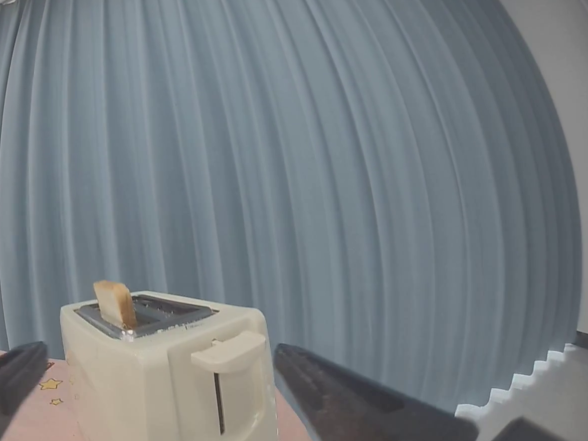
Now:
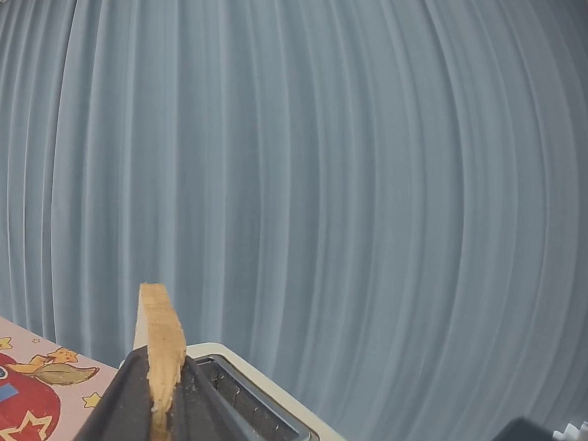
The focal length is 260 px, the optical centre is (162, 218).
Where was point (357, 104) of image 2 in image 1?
[260, 113]
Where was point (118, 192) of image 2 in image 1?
[60, 219]
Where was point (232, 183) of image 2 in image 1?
[161, 195]
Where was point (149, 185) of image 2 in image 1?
[88, 208]
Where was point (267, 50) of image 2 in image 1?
[181, 79]
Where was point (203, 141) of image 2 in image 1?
[133, 163]
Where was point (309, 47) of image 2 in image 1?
[215, 72]
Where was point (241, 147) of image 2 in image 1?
[166, 163]
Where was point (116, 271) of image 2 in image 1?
[65, 296]
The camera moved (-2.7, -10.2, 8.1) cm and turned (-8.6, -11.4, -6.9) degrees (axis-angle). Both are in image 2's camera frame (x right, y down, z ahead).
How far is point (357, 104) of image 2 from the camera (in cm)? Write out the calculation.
Same point in image 1: (260, 113)
Lens distortion: too large to triangulate
Depth: about 65.2 cm
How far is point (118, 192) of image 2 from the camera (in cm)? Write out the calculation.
Same point in image 1: (60, 219)
Lens distortion: small
Without the rotation = (60, 219) rotated by (8.6, 11.4, 6.9) degrees = (118, 172)
Disparity in y = 172 - 192 = -20 px
Pixels from centre = 172 - 218 = -46 px
Depth = (focal length * move down - pixels from centre * move ahead) / disparity = (260 * (-10.2) - (-46) * 8.1) / (-20) = (-2652 - (-372.6)) / (-20) = -2279.4 / (-20) = 114.0 cm
